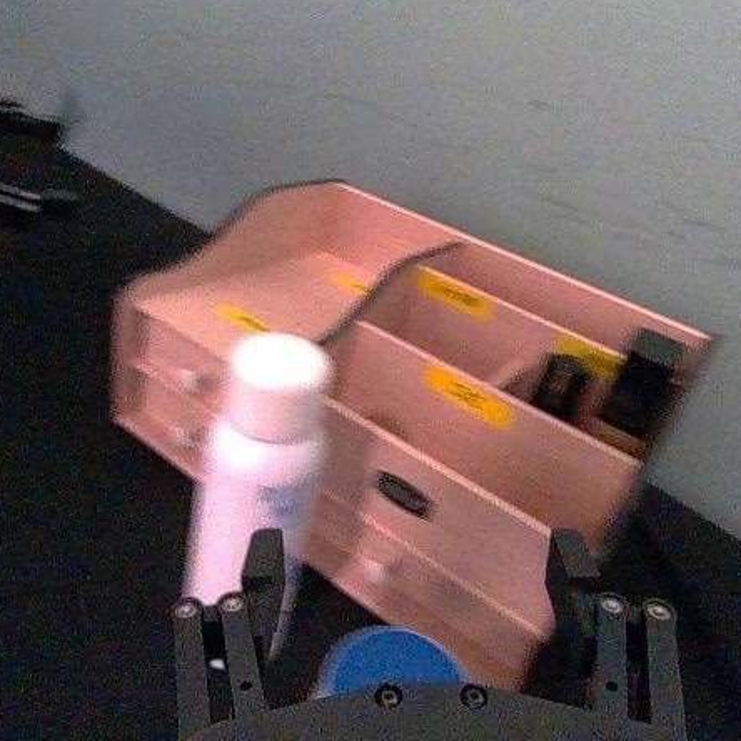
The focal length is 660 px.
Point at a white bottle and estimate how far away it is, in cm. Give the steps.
Position in the image: (266, 441)
Edge pixels: (205, 478), (311, 500)
Span in the image = sqrt((311 - 205)^2 + (500 - 478)^2) = 108 px
Physical span: about 3.9 cm
Distance = focal length * physical span / span in the image = 660 * 3.9 / 108 = 23.8 cm
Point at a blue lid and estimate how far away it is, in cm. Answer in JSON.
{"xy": [374, 656], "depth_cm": 23.6}
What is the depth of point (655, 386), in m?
0.30
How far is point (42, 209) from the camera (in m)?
0.39
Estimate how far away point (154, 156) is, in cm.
74.2
